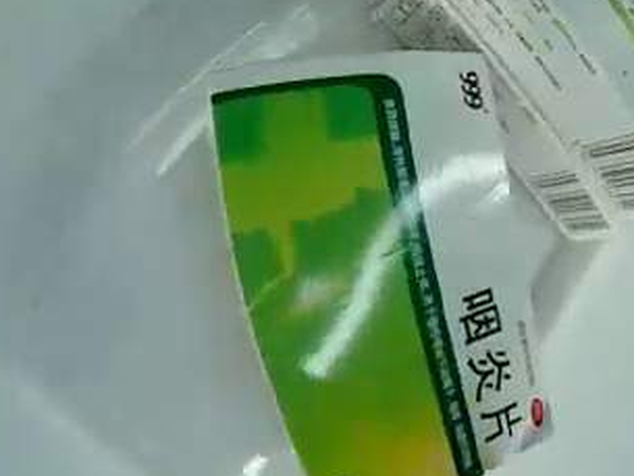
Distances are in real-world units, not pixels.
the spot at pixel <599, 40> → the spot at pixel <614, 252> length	11.5 cm
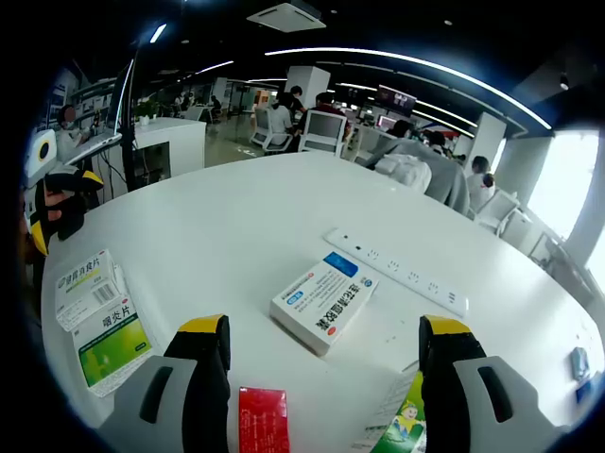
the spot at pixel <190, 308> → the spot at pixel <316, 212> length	31.5 cm
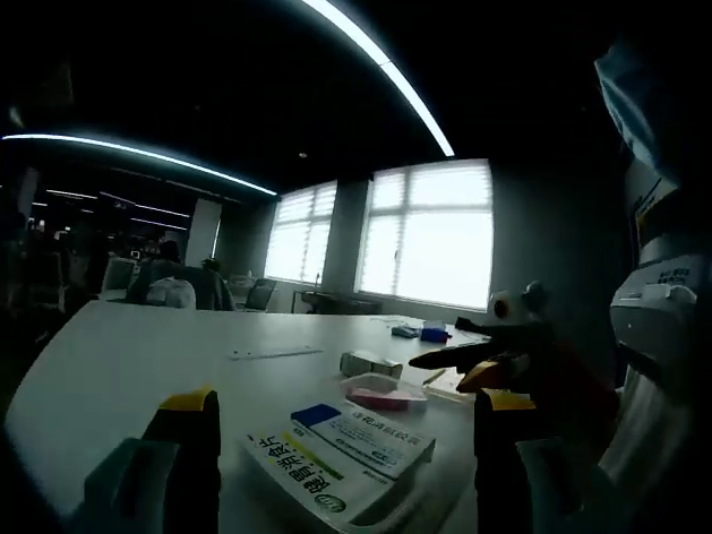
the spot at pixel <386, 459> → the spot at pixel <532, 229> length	264.0 cm
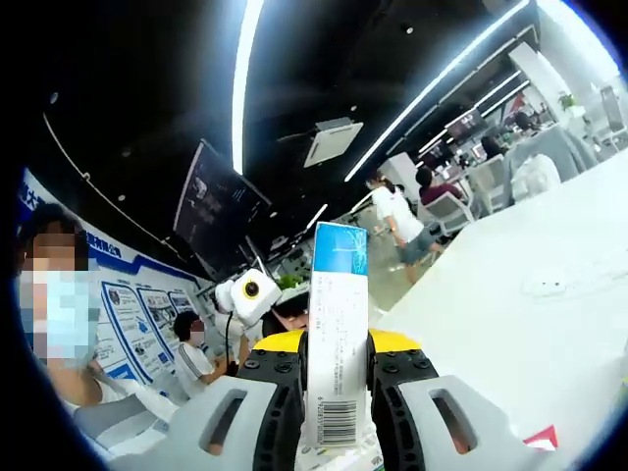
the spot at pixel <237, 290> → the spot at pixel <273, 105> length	253.4 cm
